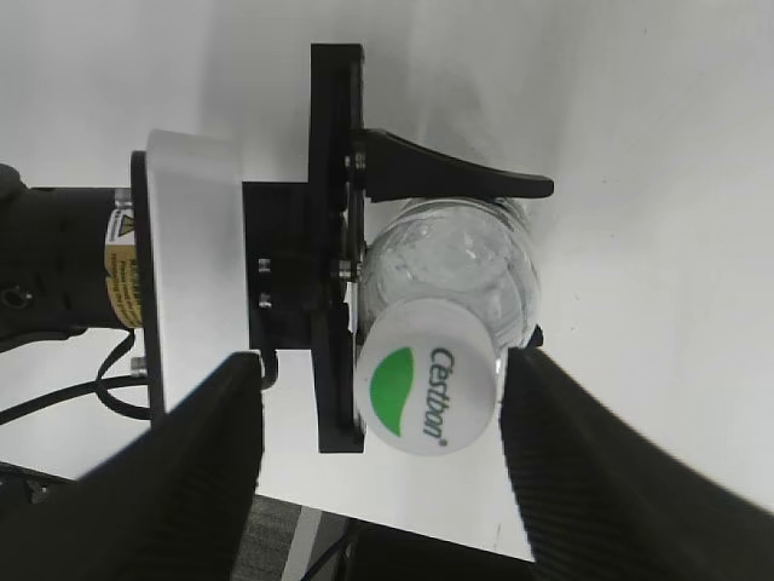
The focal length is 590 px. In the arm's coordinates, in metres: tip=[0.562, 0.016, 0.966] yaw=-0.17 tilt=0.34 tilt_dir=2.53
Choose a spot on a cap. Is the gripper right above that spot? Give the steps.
Cap: at (426, 387)
Spot straight below the gripper: (396, 372)
Error right in the picture ~ 0.007 m
Error up in the picture ~ -0.003 m
Picture right, in the arm's axes = (cos(yaw), sin(yaw)) = (cos(-0.17), sin(-0.17)) = (0.986, -0.169)
Picture up, in the arm's axes = (-sin(yaw), cos(yaw)) = (0.169, 0.986)
Move = error right * picture right + error up * picture up = 0.007 * (0.986, -0.169) + (-0.003) * (0.169, 0.986) = (0.006, -0.004) m
Goal = tip + move = (0.562, 0.016) + (0.006, -0.004) = (0.568, 0.012) m
Length of the move = sqrt(0.006**2 + (-0.004)**2) = 0.007 m
Lined up (within 0.02 m)? 0.007 < 0.02, so yes
